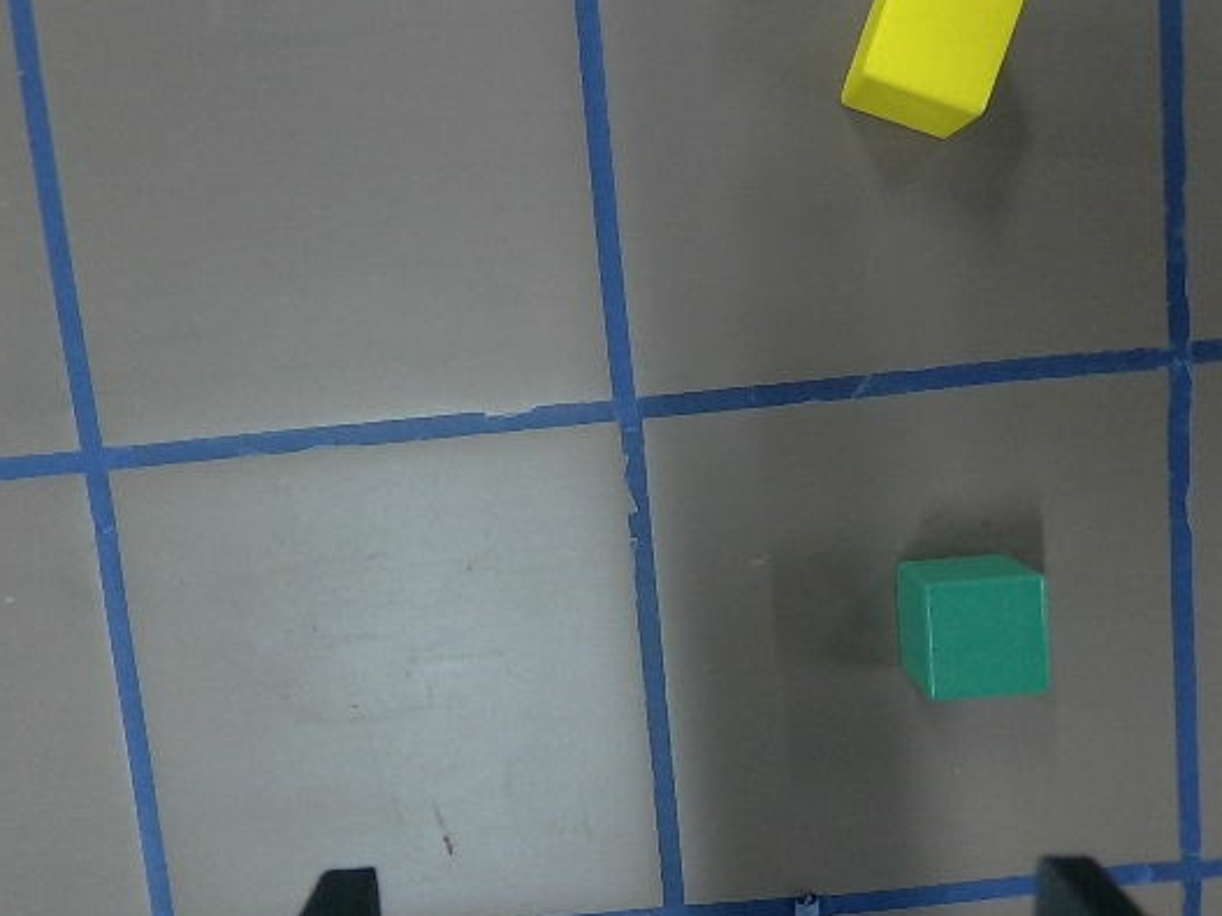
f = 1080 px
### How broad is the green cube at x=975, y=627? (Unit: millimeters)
61mm.

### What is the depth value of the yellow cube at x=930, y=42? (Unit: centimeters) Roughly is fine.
40cm.

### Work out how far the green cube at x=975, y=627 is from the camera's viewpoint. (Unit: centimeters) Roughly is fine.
43cm.

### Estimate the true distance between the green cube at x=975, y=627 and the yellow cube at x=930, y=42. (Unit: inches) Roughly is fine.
9in.

